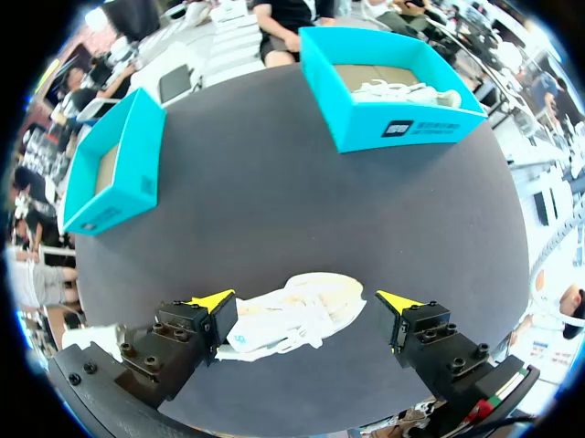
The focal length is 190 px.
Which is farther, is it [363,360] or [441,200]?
[441,200]

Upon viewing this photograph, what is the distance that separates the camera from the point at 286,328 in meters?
0.22

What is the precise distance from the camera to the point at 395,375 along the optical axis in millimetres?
284

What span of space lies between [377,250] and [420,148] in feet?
0.86

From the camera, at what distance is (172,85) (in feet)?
2.83

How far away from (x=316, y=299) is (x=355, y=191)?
0.20 metres

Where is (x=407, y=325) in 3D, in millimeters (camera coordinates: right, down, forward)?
(44, 44, 67)

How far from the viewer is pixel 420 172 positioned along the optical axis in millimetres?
350

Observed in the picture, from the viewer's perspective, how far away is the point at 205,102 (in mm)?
378

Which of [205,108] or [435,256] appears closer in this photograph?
[435,256]

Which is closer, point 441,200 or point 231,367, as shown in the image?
point 231,367

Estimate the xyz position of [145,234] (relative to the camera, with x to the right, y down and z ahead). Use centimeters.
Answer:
(-36.4, 2.1, 32.5)

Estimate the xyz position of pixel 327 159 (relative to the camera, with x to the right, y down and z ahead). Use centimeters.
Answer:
(4.1, -12.5, 35.1)

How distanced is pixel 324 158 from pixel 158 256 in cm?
40.3

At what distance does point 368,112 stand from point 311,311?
0.948ft

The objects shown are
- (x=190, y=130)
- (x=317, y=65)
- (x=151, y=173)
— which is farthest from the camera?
(x=190, y=130)

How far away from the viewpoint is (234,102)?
37.5cm

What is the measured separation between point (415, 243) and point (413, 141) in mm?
218

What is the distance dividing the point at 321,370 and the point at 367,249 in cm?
25.0

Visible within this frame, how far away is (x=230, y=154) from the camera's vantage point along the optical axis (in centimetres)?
35.2

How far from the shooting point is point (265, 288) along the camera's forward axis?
314 mm

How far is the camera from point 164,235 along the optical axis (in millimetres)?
325

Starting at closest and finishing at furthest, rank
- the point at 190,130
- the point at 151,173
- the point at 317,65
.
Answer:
the point at 317,65
the point at 151,173
the point at 190,130
